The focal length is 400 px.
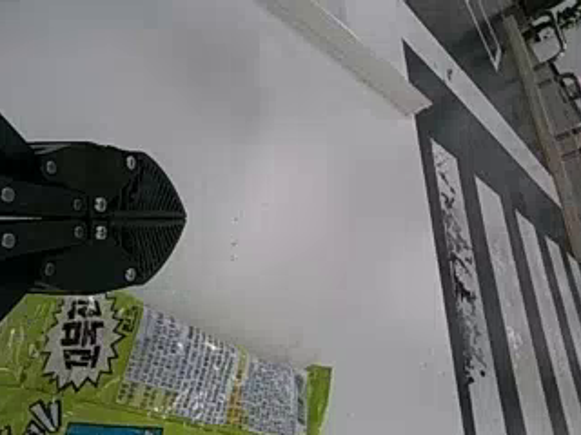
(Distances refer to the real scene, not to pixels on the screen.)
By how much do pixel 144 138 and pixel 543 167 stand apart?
654.5cm

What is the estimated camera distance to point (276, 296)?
0.37 m

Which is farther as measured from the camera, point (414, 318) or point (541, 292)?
point (541, 292)

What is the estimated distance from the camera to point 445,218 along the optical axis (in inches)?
101.56

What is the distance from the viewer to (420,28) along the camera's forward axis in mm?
3405

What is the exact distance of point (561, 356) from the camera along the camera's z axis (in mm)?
3479

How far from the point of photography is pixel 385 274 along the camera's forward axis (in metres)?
0.51

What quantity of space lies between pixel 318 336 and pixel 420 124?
2639 mm

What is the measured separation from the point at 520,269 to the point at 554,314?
803 mm

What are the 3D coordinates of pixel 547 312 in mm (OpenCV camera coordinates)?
(2397, 891, 3588)

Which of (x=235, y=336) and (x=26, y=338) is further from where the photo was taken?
(x=235, y=336)

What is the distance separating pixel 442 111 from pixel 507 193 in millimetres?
1296

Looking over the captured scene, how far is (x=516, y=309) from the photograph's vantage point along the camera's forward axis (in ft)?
9.88

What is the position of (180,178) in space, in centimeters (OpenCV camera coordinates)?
(-9.4, -3.3, 34.0)

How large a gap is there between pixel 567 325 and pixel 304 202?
15.132 feet

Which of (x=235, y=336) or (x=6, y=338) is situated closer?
(x=6, y=338)

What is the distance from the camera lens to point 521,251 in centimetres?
357.8

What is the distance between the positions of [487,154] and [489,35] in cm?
304.7

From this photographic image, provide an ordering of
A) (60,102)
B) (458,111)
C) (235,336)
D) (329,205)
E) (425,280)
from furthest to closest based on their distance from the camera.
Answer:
(458,111) → (425,280) → (329,205) → (235,336) → (60,102)

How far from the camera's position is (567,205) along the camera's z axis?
5.67 metres

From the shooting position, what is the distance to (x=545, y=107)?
6.34 meters

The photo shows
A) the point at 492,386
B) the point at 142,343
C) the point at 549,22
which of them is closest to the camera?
the point at 142,343

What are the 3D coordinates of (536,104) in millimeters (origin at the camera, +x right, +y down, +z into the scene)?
(4022, -1860, 6280)
